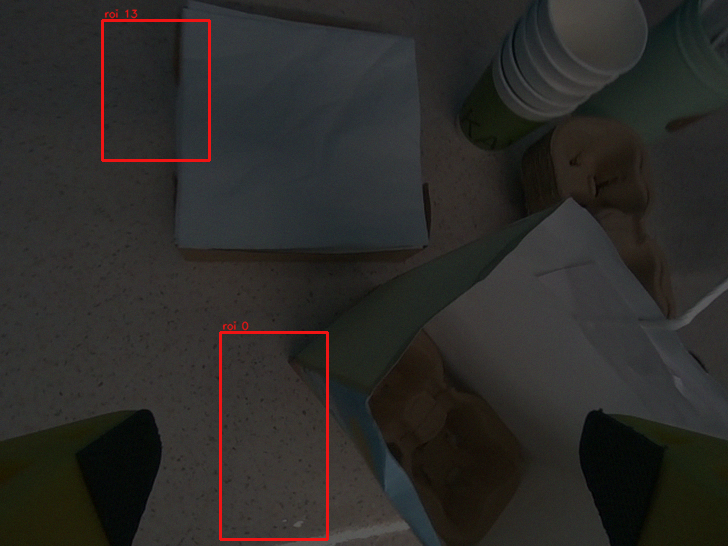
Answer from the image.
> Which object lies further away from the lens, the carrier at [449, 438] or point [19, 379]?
Looks like the carrier at [449, 438].
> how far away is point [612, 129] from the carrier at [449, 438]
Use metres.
About 0.327 m apart.
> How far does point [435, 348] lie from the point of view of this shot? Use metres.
Around 0.392 m.
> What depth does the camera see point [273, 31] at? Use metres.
Maybe 0.377 m.
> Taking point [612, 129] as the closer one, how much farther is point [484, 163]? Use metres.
0.066 m farther.
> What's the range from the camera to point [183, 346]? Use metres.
0.374 m from the camera.
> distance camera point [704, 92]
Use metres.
Close to 0.401 m.
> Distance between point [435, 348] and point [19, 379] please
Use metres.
Around 0.335 m, point to point.
